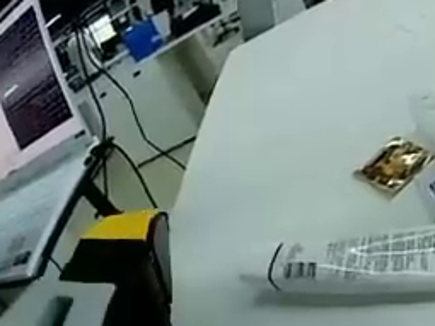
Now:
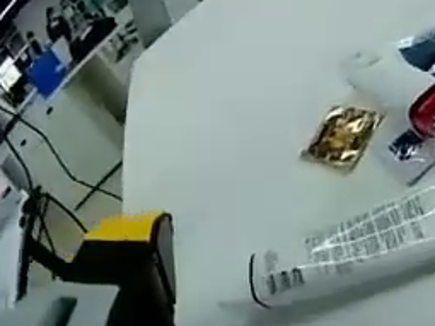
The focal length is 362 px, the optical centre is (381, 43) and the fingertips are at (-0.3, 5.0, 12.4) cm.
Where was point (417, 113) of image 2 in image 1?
out of view
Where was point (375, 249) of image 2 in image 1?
[383, 267]
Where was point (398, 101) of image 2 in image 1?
out of view
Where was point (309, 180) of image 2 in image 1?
[355, 196]
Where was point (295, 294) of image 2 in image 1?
[306, 285]
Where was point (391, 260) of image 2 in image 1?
[393, 281]
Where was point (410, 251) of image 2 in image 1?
[412, 279]
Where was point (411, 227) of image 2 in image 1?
[420, 258]
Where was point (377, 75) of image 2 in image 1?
out of view
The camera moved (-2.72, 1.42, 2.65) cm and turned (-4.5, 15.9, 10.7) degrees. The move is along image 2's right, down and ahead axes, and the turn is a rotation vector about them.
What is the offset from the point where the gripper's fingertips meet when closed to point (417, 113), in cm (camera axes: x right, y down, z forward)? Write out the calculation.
Match in image 1: out of view, so can't triangulate
Estimated depth ≈ 24.8 cm
Right of the camera = (x - centre x) × depth / focal length = (417 - 381) × 24.8 / 362 = 2.5 cm
Down from the camera = (y - centre y) × depth / focal length = (113 - 43) × 24.8 / 362 = 4.8 cm
Offset = (right, down, depth) - fingertips = (2.5, 4.8, 24.8) - (-0.3, 5.0, 12.4) = (2.8, -0.2, 12.4) cm
Between the fingers? no
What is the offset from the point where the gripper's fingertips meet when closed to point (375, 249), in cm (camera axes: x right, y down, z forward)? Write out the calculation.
Match in image 1: (383, 267)
Lens distortion: too large to triangulate
Estimated depth ≈ 19.2 cm
Right of the camera ≈ -0.4 cm
Down from the camera ≈ 12.4 cm
Offset = (right, down, depth) - fingertips = (-0.4, 12.4, 19.2) - (-0.3, 5.0, 12.4) = (-0.1, 7.4, 6.8) cm
Between the fingers? no
